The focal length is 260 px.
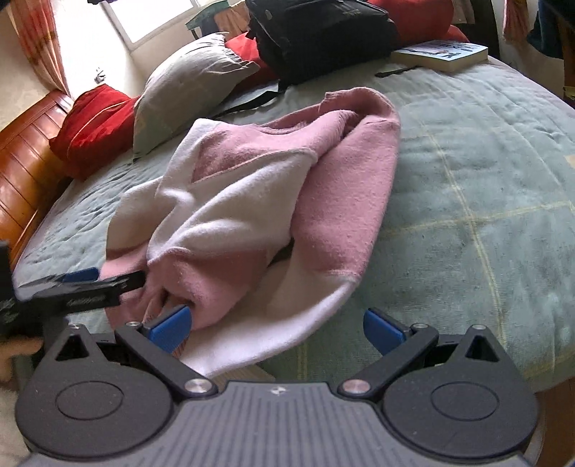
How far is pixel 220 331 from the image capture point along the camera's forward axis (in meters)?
0.20

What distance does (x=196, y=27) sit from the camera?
1.41 meters

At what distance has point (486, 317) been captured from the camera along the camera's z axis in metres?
0.15

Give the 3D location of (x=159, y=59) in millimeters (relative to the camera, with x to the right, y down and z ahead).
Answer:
(-1135, -1785, 1904)

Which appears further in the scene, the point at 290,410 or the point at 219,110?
the point at 219,110

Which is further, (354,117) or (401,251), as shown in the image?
(354,117)

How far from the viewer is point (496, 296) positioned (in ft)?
0.50

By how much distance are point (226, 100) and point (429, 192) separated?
63.2cm

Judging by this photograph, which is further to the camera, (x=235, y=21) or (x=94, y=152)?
(x=235, y=21)

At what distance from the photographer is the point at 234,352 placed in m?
0.16

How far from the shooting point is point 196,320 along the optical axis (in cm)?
18.7

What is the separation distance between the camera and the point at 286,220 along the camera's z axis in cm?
20.7

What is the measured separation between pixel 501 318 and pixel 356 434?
0.598 ft

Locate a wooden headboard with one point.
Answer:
[25,158]

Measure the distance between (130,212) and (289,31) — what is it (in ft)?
1.67

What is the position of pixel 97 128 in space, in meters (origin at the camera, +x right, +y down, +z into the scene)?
(-0.770, -0.506, 0.865)

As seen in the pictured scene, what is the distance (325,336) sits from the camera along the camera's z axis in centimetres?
19.0

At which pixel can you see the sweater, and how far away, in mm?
[252,201], 203 mm

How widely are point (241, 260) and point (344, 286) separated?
8.7cm

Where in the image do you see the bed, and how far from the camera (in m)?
[478,187], 0.212 m

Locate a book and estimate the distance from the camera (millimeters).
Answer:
(442, 54), 429 millimeters
